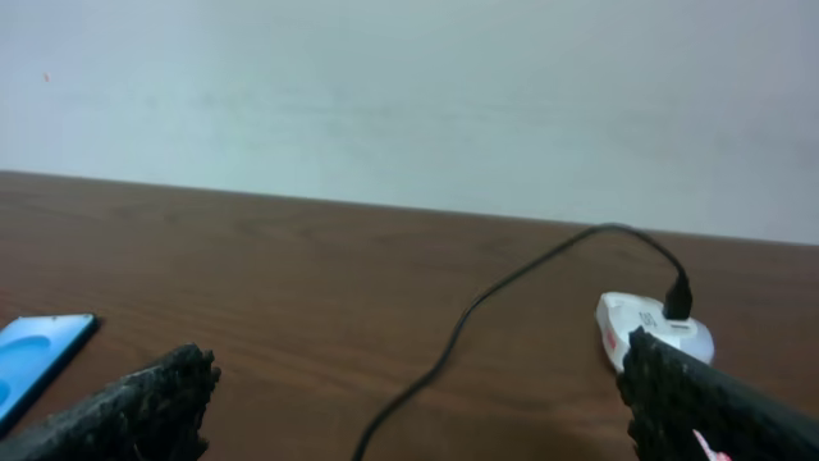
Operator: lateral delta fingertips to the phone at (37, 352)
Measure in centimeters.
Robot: left by 31cm
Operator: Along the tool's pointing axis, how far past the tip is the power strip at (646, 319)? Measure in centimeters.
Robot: 19cm
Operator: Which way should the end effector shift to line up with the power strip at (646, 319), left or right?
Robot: right
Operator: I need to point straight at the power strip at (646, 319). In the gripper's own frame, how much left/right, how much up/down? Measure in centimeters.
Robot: right by 18cm, then down by 12cm
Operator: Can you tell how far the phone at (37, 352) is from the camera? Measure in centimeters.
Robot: 35cm
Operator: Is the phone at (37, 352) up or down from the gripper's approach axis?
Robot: down
